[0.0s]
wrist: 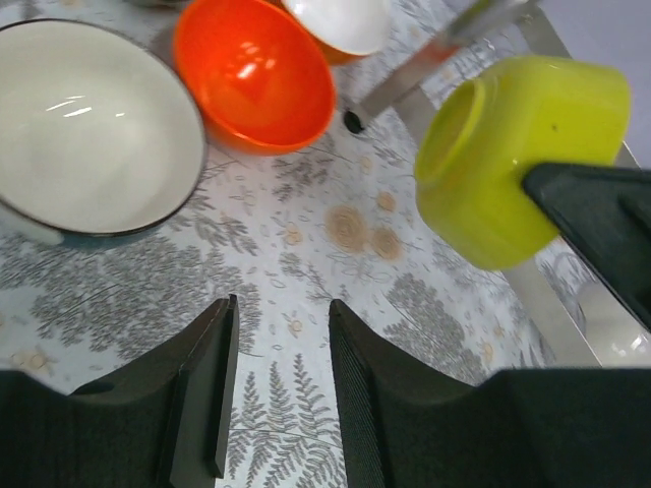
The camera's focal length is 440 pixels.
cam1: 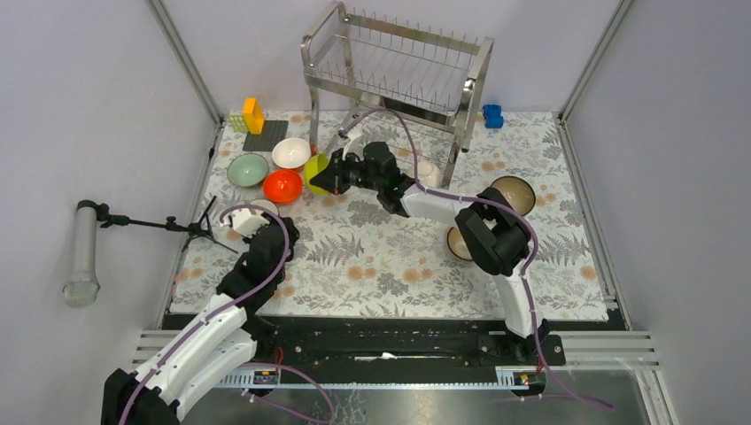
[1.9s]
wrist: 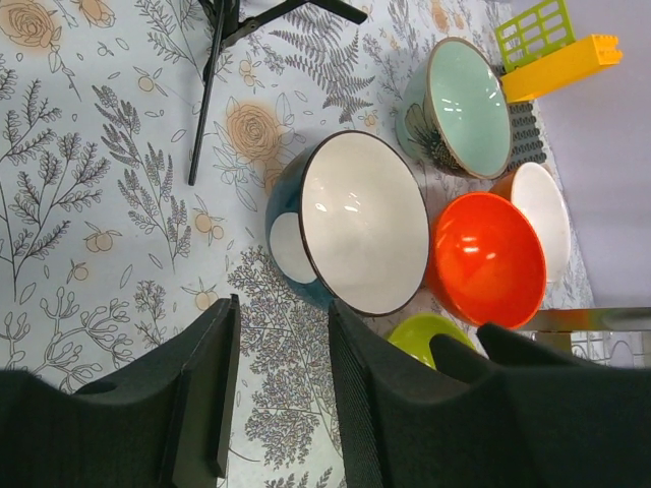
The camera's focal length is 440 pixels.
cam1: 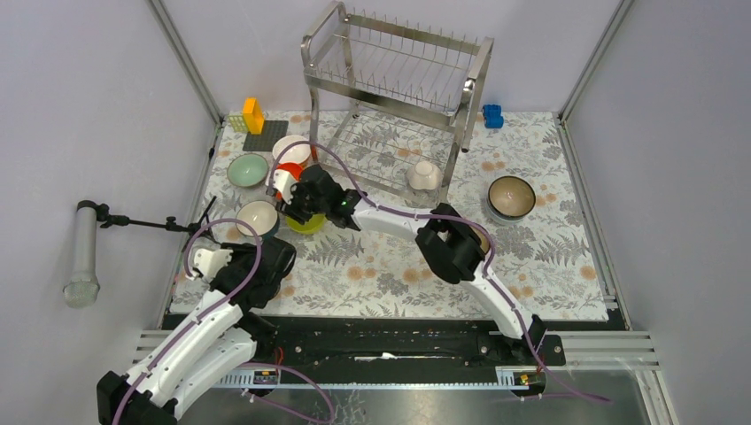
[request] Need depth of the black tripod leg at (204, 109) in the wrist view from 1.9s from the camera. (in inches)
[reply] 9.8 inches
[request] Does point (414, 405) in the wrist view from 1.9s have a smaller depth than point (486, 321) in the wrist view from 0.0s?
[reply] Yes
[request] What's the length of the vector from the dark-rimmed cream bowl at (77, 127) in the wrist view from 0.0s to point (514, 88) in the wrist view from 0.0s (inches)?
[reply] 9.3 inches
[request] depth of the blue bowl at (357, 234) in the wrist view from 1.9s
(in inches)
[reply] 13.1 inches
